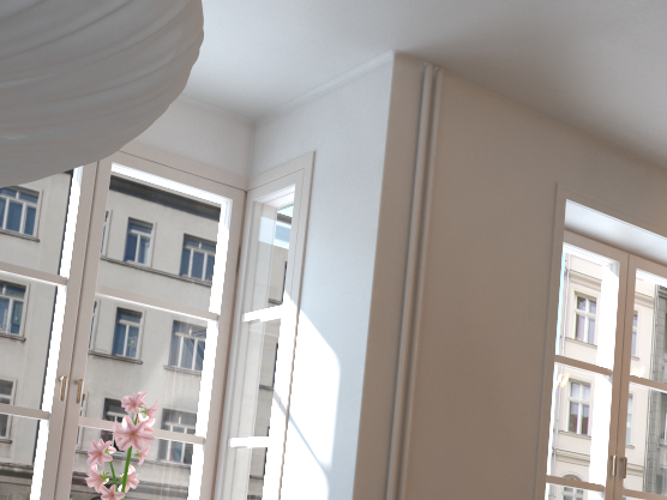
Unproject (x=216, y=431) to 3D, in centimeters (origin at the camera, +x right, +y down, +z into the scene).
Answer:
(-49, 76, 439)

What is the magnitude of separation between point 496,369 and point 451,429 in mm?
333

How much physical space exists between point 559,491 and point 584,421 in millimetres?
3526

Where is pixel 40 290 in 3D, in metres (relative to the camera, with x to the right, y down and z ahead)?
(-14.80, 2.02, 53.22)

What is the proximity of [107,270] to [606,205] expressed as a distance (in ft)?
168

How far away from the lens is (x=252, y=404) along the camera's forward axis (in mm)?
30907

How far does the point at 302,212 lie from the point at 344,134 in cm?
35

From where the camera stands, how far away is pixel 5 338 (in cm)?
5229

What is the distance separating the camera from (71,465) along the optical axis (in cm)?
398

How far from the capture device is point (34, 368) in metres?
52.2

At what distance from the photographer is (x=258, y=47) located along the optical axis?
13.4 feet

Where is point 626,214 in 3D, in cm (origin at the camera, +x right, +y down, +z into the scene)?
(126, -15, 469)

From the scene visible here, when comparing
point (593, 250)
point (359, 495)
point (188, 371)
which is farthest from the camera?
point (188, 371)

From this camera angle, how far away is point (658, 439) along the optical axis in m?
49.6

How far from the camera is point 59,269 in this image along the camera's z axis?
53660 mm

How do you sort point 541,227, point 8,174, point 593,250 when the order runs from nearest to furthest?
point 8,174
point 541,227
point 593,250

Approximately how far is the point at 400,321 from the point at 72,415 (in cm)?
131

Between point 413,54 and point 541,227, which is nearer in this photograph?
point 413,54

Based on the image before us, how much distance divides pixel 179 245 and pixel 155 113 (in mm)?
54097

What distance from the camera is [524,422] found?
4149mm

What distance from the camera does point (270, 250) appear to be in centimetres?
3180

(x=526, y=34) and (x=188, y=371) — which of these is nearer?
(x=526, y=34)

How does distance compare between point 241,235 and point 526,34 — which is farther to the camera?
point 241,235
